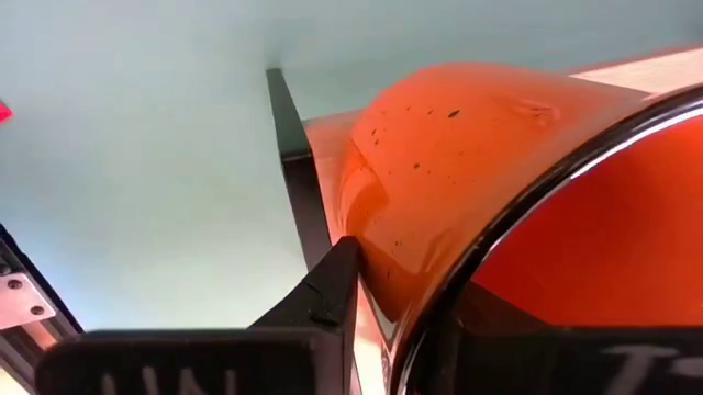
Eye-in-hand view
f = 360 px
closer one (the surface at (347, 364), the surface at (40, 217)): surface at (347, 364)
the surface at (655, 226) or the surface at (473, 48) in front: surface at (655, 226)
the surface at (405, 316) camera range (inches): 3
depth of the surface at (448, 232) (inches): 3
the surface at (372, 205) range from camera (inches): 4
